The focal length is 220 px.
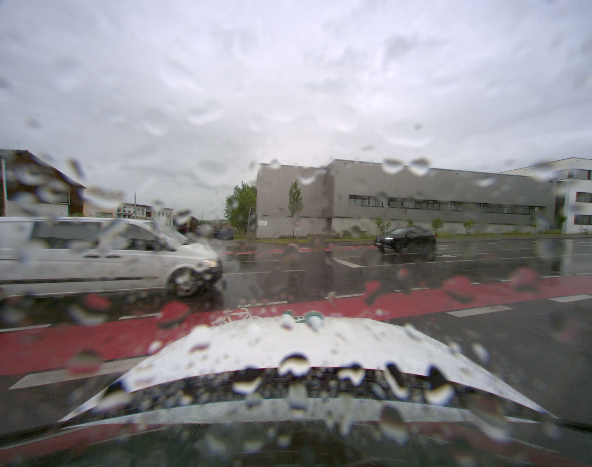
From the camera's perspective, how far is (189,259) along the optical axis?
18.6 feet

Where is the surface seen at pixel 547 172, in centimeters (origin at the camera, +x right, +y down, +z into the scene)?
(4422, -1051, 3960)

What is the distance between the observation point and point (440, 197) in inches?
1243

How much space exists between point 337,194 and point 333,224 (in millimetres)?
3837

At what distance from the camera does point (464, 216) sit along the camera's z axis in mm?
32438

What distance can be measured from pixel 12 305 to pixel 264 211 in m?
28.7

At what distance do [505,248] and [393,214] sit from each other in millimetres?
15025

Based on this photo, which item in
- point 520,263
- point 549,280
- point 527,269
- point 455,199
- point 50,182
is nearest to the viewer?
point 549,280

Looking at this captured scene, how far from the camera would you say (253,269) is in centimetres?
837

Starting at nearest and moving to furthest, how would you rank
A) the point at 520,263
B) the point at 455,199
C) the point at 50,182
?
1. the point at 520,263
2. the point at 50,182
3. the point at 455,199

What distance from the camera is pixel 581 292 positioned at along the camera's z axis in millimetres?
5705

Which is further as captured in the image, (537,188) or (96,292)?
(537,188)

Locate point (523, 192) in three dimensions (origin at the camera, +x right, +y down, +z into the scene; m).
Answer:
(34.23, -6.01, 33.95)

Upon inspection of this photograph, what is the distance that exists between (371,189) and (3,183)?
38.2m

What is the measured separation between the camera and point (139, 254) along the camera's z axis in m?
4.86

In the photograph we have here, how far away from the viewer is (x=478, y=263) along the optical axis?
32.3ft

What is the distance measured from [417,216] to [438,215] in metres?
3.44

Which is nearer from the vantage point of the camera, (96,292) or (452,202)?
(96,292)

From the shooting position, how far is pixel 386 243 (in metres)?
15.0

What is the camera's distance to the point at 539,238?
2478 centimetres

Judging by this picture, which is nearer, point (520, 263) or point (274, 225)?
point (520, 263)

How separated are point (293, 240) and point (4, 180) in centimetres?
2595

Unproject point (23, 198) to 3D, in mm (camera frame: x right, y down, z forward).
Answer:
(-25588, -3122, 20504)
